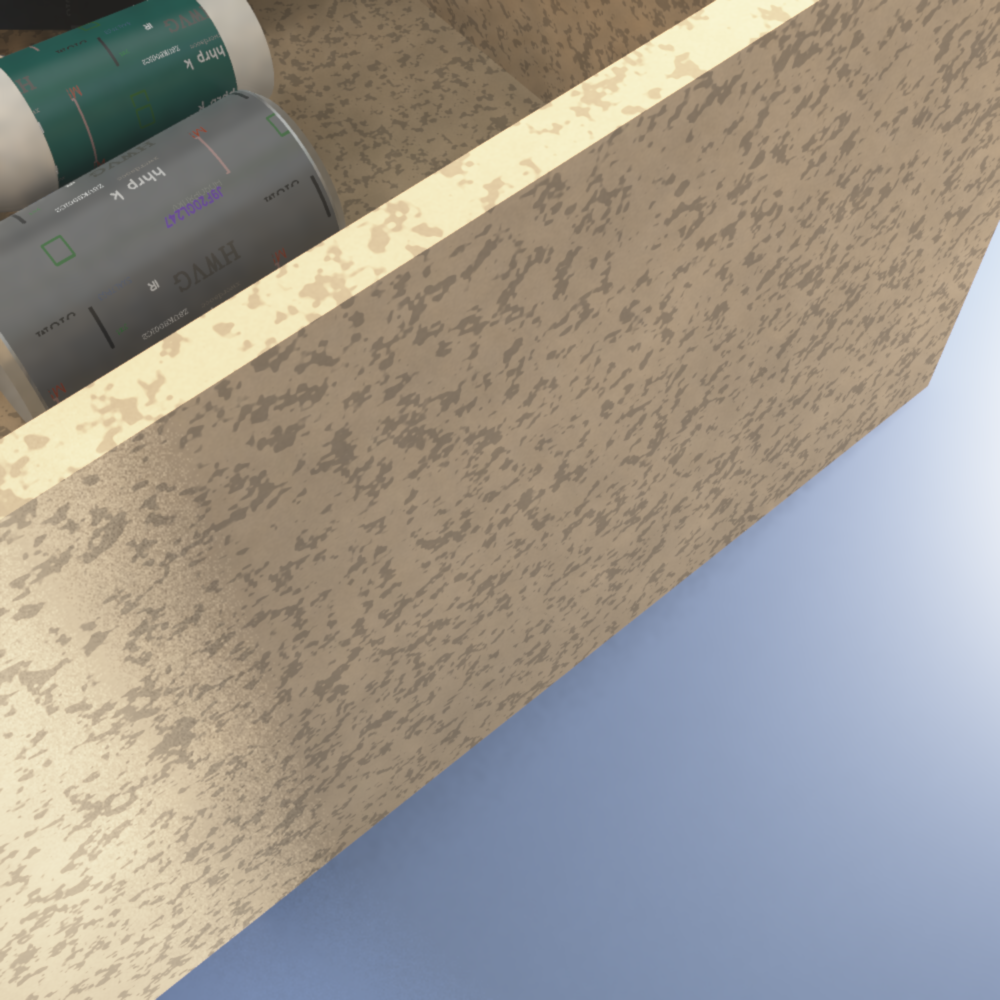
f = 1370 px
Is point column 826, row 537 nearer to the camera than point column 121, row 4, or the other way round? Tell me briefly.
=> Going with point column 826, row 537.
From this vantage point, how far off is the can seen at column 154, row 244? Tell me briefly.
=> About 42.6 centimeters.
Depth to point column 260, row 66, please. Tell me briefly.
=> Approximately 47.5 centimeters.
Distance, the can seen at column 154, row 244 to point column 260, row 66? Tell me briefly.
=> Best guess: 8.9 centimeters.
